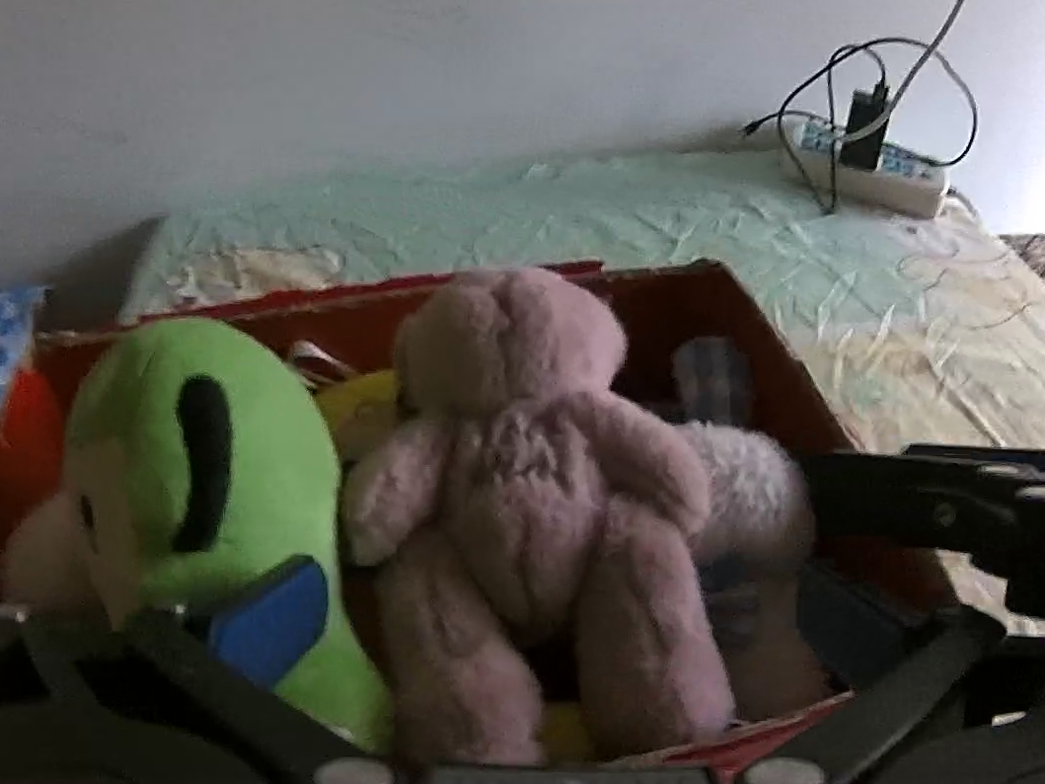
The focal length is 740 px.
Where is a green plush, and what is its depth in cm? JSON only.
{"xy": [205, 480], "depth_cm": 13.3}
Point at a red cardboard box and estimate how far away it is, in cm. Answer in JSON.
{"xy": [787, 371], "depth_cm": 25.7}
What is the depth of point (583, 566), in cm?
18.6
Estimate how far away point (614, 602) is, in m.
0.182
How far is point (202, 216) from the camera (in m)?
0.572
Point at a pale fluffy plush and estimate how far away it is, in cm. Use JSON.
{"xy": [748, 490], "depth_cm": 21.4}
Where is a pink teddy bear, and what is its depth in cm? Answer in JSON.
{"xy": [551, 509], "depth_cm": 18.6}
